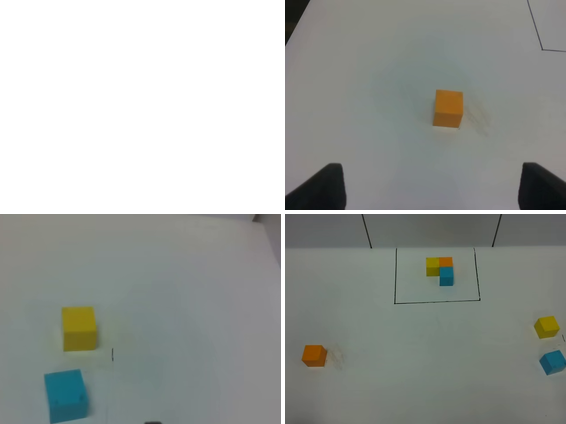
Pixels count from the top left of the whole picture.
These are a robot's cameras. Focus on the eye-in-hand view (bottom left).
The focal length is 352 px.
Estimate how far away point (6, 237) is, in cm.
58.2
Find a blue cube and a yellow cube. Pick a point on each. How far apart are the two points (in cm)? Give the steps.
Blue cube: pixel (65, 394), depth ≈ 36.4 cm
Yellow cube: pixel (79, 328), depth ≈ 42.0 cm
Difference in the image plane ≈ 7.3 cm
Depth difference = 42.0 − 36.4 = 5.6 cm
Straight-line distance = √(difference in the image plane² + depth difference²) = √(7.3² + 5.6²) = 9.2 cm
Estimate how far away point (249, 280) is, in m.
0.576
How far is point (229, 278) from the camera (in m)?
0.572
